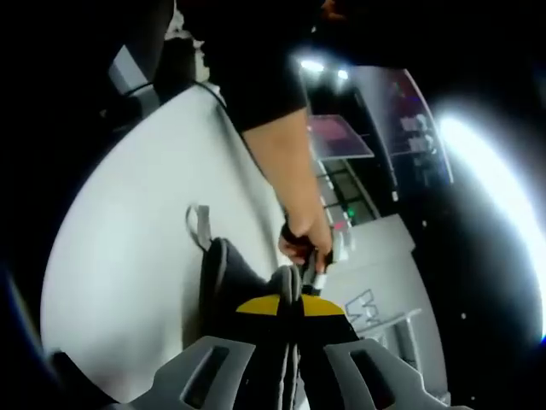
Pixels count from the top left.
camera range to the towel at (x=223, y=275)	12 centimeters.
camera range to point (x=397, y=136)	56 centimeters.
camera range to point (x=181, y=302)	8 centimeters.
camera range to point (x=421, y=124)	54 centimeters.
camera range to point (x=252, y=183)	36 centimeters.
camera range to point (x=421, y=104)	53 centimeters.
